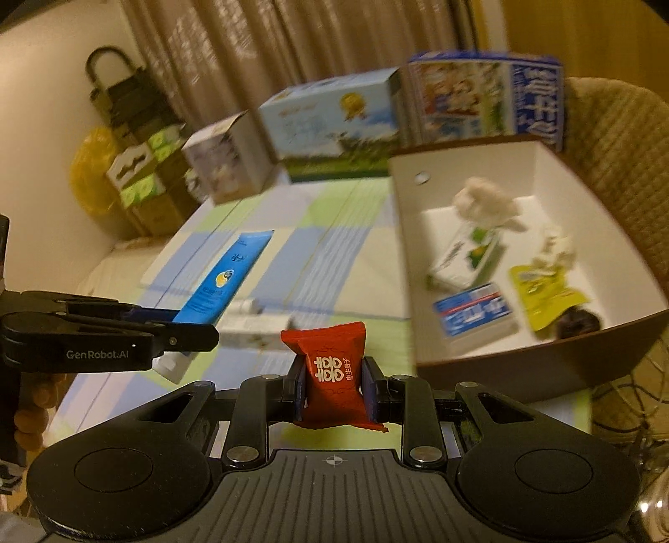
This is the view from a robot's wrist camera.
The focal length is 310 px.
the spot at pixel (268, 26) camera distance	1065 mm
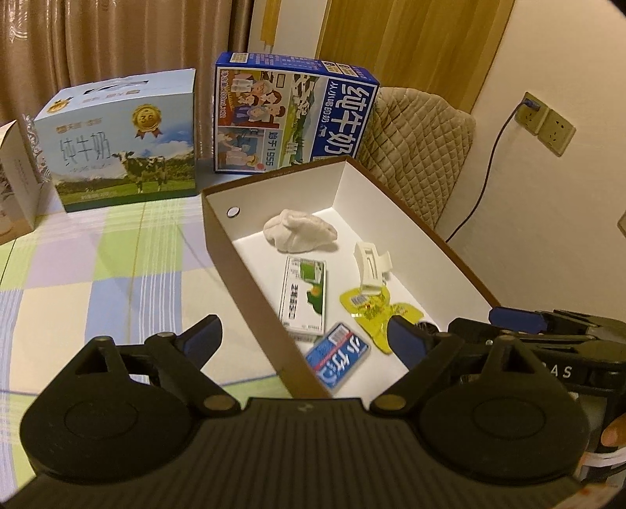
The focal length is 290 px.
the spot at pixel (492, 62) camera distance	552 mm
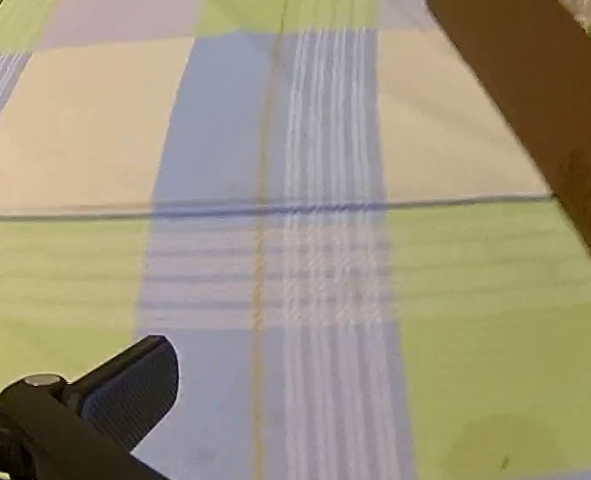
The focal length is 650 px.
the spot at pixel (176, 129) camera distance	431 mm
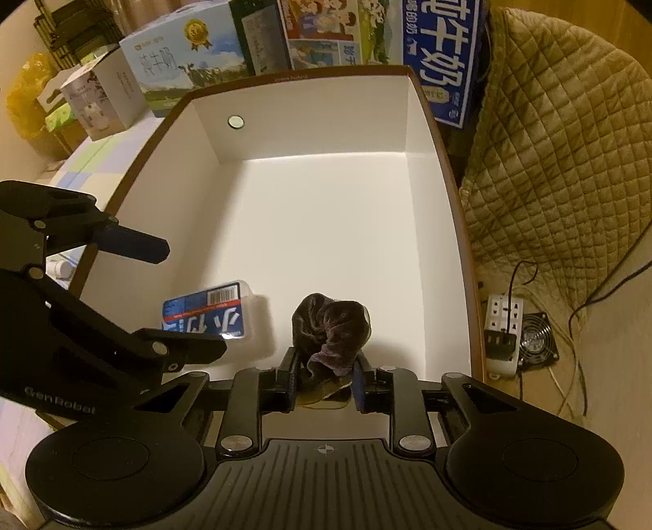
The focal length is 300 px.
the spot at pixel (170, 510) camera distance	35 mm
